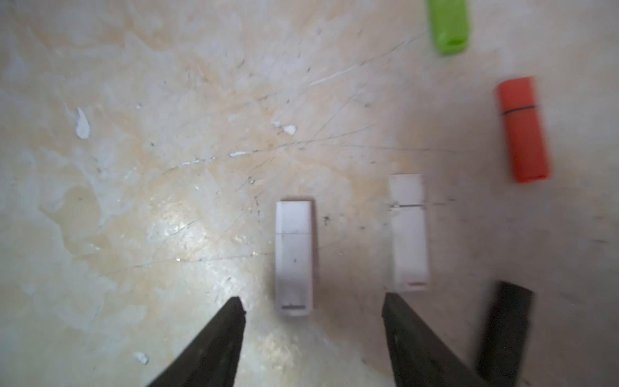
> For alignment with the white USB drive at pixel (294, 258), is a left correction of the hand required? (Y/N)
Y
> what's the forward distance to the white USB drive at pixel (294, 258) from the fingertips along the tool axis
~3.0 cm
